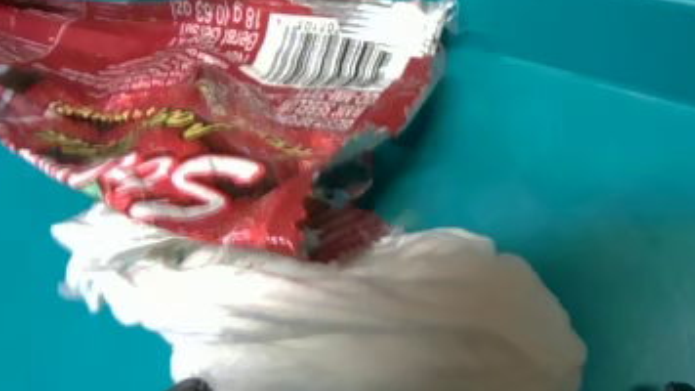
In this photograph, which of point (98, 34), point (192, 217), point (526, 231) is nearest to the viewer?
point (192, 217)

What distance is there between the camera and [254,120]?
10.9 centimetres

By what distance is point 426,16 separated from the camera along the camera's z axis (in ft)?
0.41

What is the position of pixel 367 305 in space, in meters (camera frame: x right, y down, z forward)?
(0.003, 0.016, 0.093)

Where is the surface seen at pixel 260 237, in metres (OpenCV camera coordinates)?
(-0.011, 0.005, 0.085)

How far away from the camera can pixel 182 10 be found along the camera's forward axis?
13.9 centimetres

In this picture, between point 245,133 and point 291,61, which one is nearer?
point 245,133

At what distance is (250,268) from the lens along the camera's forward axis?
0.10 meters

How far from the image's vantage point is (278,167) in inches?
3.70

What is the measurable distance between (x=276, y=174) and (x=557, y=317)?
0.05 metres

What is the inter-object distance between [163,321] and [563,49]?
8.7 cm

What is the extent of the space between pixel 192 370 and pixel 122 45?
0.07 metres

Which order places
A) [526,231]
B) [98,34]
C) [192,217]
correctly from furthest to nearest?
[98,34] > [526,231] > [192,217]

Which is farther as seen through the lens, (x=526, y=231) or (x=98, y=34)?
(x=98, y=34)

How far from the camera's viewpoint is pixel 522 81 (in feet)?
0.41

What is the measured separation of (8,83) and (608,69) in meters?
0.11

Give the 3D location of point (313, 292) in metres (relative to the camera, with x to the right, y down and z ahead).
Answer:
(-0.005, 0.014, 0.094)

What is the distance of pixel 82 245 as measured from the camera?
110 millimetres

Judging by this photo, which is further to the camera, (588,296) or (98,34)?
(98,34)

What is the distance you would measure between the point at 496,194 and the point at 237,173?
0.05 meters

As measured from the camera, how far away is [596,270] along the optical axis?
10.9 cm

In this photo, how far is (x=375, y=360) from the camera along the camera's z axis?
0.303ft

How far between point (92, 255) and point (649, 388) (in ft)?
0.31
